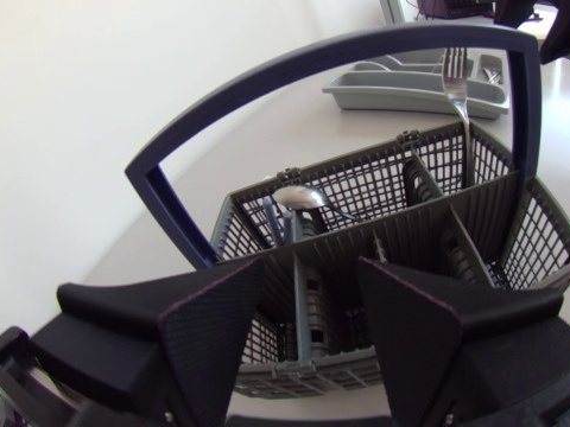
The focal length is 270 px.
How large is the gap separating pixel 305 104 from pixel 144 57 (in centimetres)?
40.8

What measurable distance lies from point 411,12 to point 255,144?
4.232 ft

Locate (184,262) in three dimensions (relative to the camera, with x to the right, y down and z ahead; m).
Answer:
(-0.152, 0.076, 0.384)

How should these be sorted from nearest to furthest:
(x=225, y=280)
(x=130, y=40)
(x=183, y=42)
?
(x=225, y=280) < (x=130, y=40) < (x=183, y=42)

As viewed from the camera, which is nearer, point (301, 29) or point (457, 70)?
point (457, 70)

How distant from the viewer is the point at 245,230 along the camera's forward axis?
0.225m

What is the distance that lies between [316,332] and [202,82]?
0.635 meters

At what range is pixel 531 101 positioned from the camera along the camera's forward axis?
3.22 inches

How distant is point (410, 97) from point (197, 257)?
41.5cm

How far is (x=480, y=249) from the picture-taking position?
0.164 meters

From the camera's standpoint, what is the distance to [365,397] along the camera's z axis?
174 millimetres

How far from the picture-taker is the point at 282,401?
0.197 meters

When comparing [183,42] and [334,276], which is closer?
[334,276]

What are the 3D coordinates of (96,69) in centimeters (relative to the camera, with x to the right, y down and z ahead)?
(-40.7, -28.8, 40.2)

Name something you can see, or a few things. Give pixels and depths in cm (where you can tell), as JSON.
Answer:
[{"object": "organizer tray", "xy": [417, 88]}, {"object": "basket", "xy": [417, 225], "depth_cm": 14.7}, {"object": "spoon", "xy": [296, 197], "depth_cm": 20.0}]

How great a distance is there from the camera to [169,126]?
0.325ft

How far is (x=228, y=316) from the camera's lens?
0.254 feet

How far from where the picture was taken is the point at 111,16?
0.371 metres
